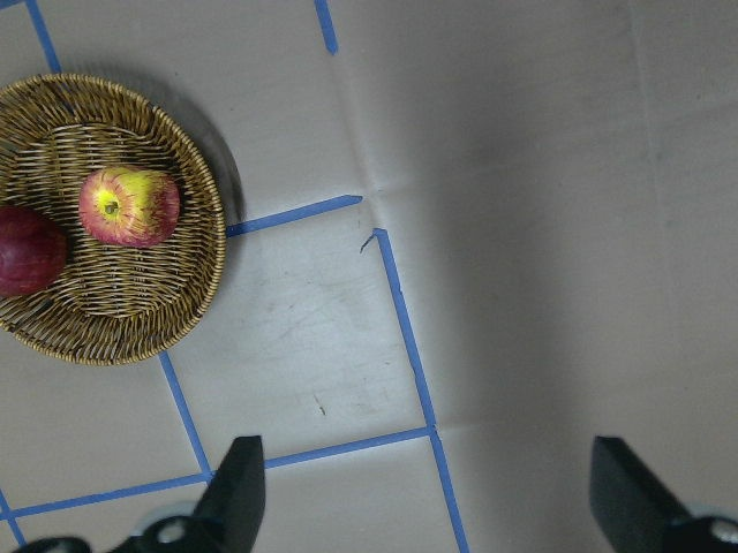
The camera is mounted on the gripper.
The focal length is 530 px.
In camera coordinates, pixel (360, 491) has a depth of 543 millimeters.
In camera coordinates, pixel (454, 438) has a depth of 523 millimeters.
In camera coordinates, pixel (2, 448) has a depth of 553 millimeters.
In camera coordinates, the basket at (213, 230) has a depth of 454 millimeters.
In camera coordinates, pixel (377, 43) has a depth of 440 millimeters.
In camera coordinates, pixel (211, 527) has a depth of 111 millimeters.
